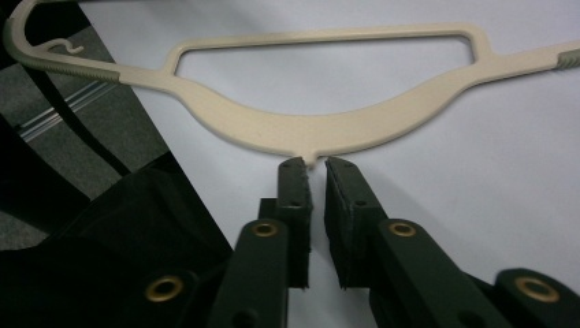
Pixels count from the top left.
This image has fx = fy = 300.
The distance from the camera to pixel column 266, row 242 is 6 centimeters.
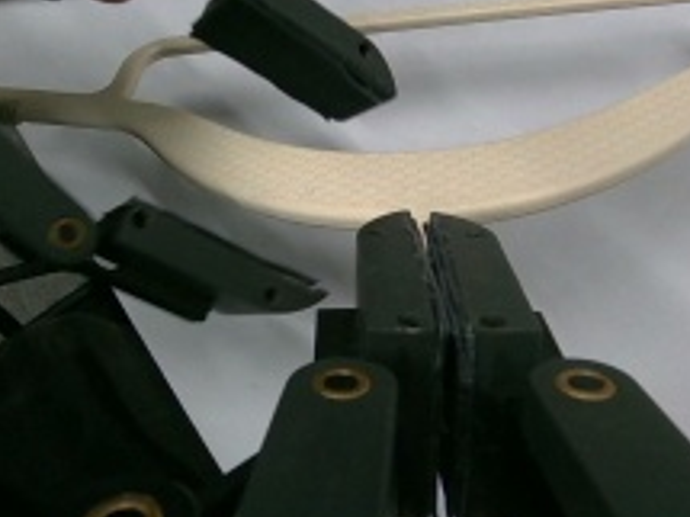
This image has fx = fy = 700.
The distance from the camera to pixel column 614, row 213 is 15 centimeters.
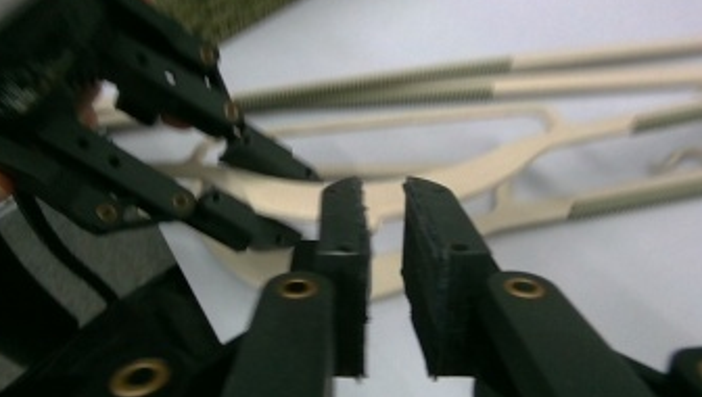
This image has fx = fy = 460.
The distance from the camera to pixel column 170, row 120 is 17 centimeters.
